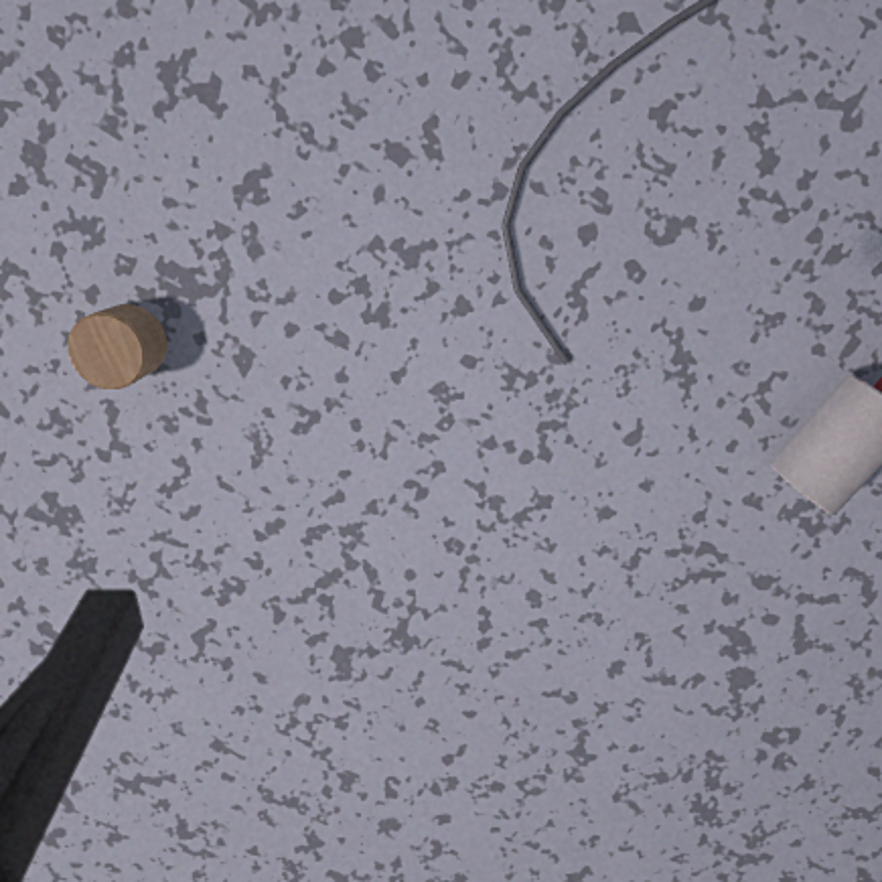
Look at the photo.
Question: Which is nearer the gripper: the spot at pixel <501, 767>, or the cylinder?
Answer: the cylinder

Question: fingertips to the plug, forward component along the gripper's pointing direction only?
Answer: 0.162 metres

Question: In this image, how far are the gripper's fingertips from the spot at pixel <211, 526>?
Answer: 0.253 metres

